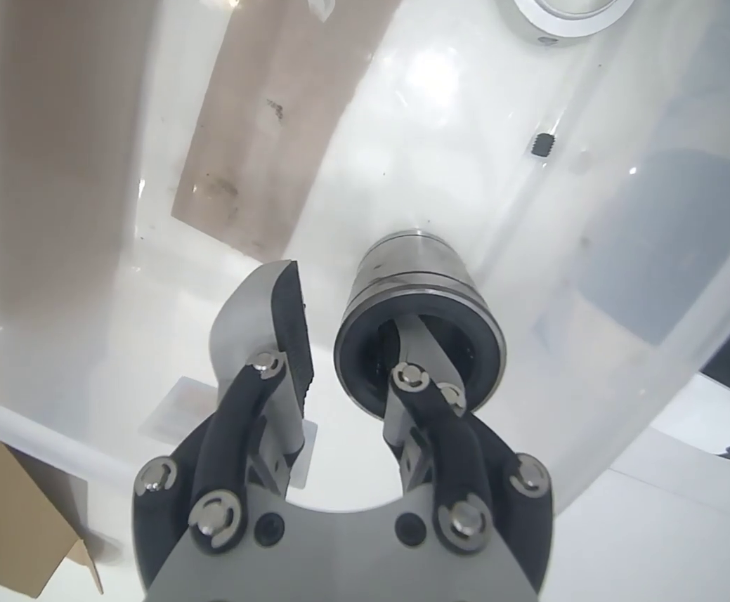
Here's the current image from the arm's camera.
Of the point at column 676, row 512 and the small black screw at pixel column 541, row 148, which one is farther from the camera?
My answer is the point at column 676, row 512.
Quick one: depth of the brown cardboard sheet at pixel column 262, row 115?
Close to 136 mm.
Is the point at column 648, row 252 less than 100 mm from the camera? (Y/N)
N.
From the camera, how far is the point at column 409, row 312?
Around 111 mm.
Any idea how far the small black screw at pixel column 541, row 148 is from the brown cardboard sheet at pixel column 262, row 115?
Roughly 116 mm.
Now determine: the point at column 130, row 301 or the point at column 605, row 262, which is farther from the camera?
The point at column 130, row 301 is further away.
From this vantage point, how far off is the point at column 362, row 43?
124 mm from the camera.
